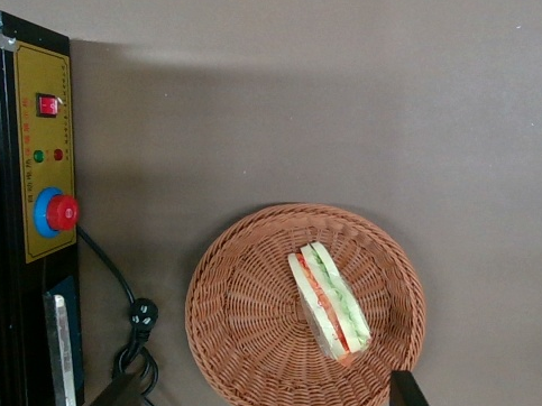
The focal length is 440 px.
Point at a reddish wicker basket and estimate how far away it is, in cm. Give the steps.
Location: (253, 345)
Edge pixels: (231, 403), (377, 227)
Span in pixels = √((377 − 231)² + (403 − 227)²) = 229 px
True span ≈ 28.7 cm
Depth = focal length × true span ÷ span in pixels = 440 × 28.7 ÷ 229 = 55.1 cm
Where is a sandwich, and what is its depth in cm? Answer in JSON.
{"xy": [336, 316], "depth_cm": 47.6}
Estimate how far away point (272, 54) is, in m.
0.540
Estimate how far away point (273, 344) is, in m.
0.579
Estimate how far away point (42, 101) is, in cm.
47.5
